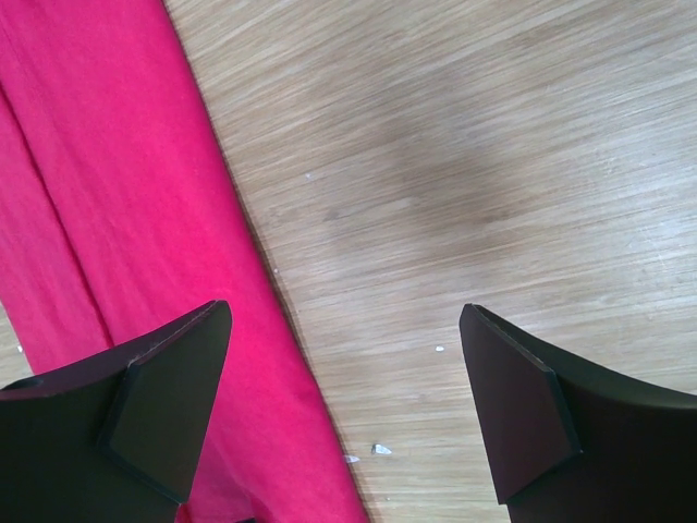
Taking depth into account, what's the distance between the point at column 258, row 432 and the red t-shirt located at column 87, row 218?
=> Around 0.185 metres
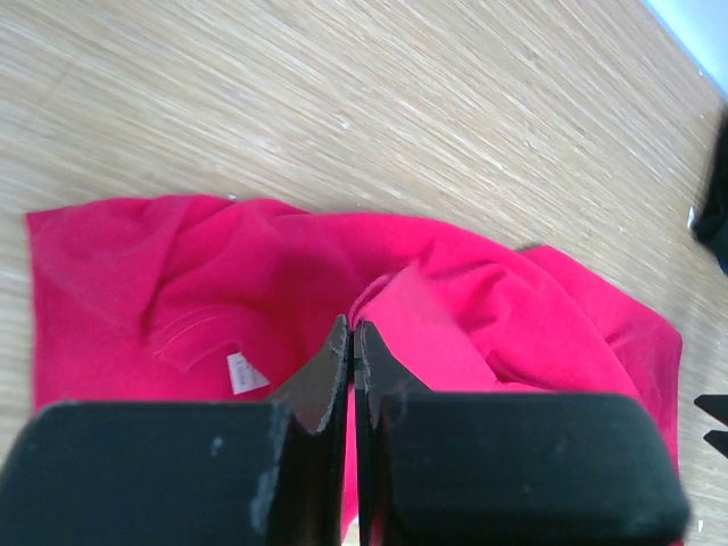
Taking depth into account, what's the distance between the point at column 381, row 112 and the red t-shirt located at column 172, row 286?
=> Around 0.193 metres
